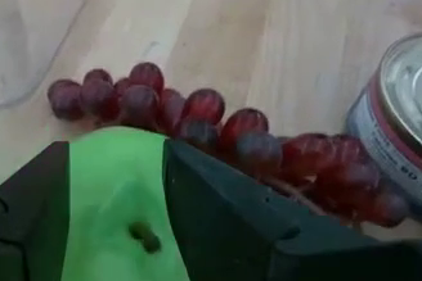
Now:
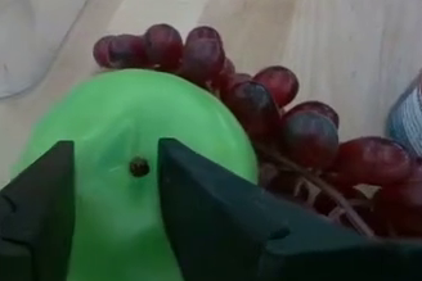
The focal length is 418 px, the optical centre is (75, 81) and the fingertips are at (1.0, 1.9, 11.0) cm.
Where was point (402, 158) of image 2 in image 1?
[330, 151]
